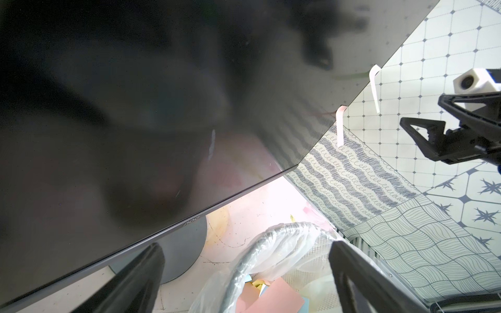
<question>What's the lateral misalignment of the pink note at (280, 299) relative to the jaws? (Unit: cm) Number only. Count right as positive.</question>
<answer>+4.9</answer>
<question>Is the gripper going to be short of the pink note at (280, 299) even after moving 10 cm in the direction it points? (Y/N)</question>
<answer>N</answer>
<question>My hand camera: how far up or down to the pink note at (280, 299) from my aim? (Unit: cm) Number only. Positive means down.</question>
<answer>+20.8</answer>
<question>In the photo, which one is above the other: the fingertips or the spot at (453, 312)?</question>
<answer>the fingertips</answer>
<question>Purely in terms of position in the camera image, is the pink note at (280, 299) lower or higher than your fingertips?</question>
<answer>lower</answer>
